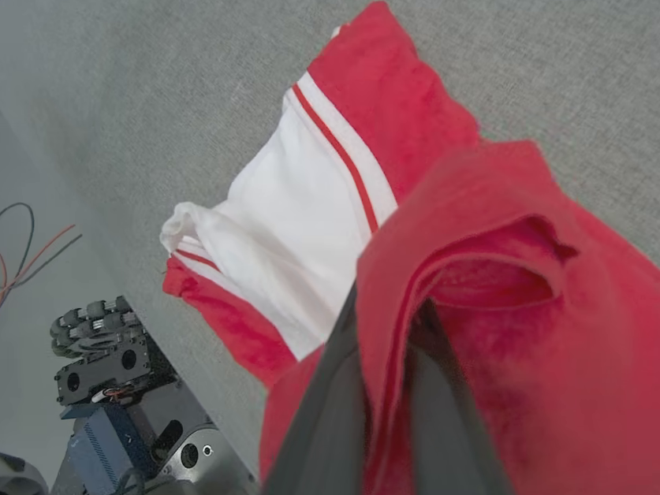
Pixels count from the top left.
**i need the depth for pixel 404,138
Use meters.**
0.168m.

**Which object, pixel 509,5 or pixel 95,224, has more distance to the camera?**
Pixel 95,224.

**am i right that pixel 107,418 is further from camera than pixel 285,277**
Yes.

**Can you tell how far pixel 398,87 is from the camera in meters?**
0.171m.

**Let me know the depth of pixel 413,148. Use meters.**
0.167m.

